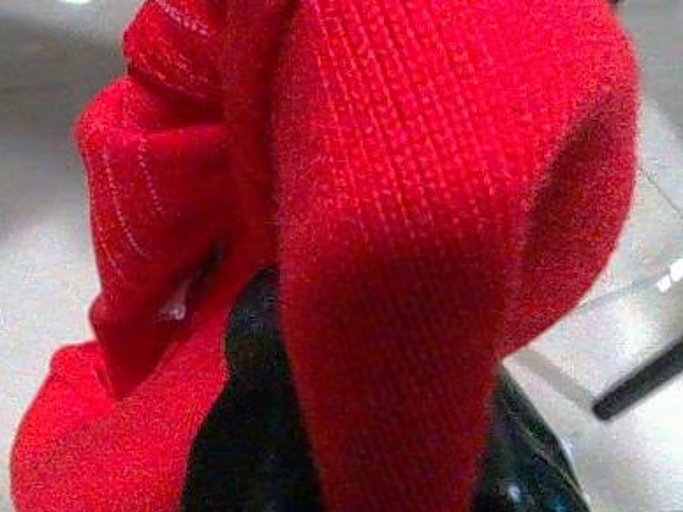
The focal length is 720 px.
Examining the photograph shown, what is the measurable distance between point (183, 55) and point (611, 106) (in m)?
0.056

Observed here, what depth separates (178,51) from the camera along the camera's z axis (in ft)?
0.307

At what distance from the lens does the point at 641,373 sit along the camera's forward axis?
886mm

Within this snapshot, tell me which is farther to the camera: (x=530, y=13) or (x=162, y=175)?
(x=162, y=175)

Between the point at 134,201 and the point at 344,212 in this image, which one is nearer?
the point at 344,212

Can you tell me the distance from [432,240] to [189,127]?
0.192 feet

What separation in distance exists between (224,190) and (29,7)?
1.006 m

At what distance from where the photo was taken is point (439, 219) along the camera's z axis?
5.2 centimetres

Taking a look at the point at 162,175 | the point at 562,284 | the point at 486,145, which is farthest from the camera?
the point at 162,175

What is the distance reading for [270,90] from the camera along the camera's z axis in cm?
6.4

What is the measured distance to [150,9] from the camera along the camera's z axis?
96 millimetres

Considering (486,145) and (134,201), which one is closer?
(486,145)

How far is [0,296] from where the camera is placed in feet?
2.441

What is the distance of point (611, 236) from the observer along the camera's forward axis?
7.3 centimetres

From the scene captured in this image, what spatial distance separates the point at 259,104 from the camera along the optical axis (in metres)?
0.067

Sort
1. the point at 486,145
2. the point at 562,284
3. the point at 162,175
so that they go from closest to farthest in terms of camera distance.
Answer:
the point at 486,145 → the point at 562,284 → the point at 162,175

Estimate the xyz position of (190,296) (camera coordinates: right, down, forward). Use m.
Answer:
(-0.027, 0.007, 0.127)

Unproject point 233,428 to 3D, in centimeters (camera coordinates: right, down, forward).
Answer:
(-1.0, 1.6, 6.7)

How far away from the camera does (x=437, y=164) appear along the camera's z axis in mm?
51

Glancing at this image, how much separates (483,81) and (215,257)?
74 millimetres

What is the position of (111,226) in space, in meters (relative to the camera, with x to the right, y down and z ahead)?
(-0.037, -0.005, 0.114)
